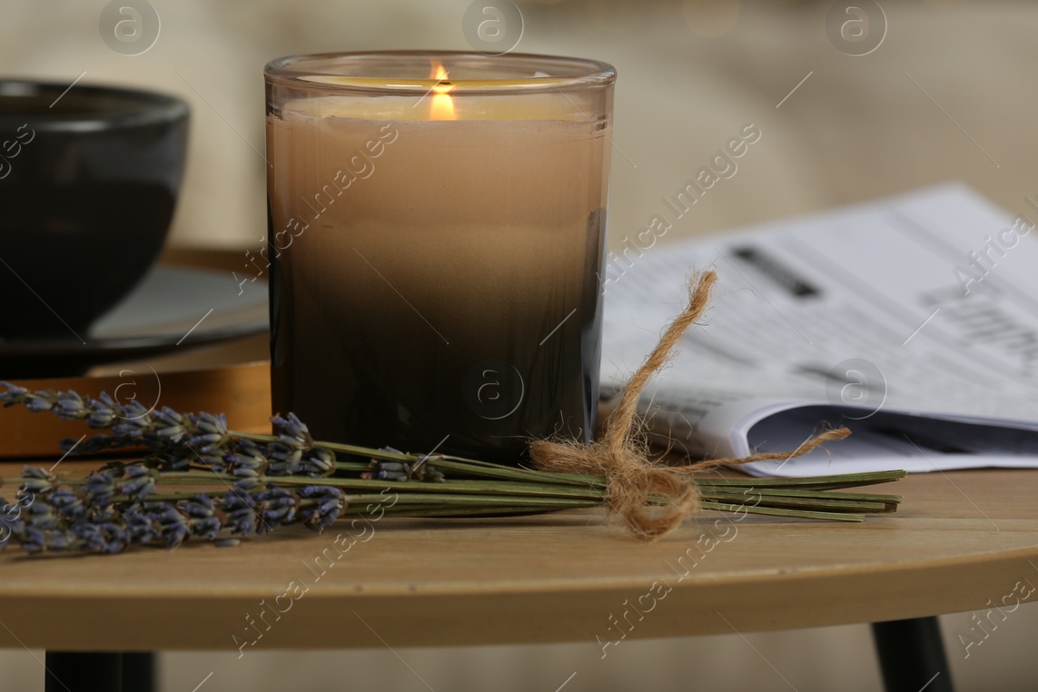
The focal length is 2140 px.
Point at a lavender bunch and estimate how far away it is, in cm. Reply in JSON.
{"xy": [239, 488], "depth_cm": 42.3}
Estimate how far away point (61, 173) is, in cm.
52.0
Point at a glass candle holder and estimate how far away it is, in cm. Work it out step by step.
Position in the image: (439, 246)
Edges: (430, 52), (447, 452)
Size in pixels = sqrt((447 - 430)**2 + (452 - 52)**2) = 400 px
Actual size ~ 8.4 cm
Distance = focal length * actual size / size in pixels = 2140 * 8.4 / 400 = 44.9 cm
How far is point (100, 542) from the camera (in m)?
0.411
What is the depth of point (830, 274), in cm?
63.8
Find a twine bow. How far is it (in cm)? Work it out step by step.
Position in the image: (633, 451)
Edges: (607, 503), (715, 271)
Size in pixels = sqrt((715 - 607)**2 + (503 - 271)**2) = 256 px
Actual size ~ 5.3 cm
Distance = focal length * actual size / size in pixels = 2140 * 5.3 / 256 = 44.3 cm
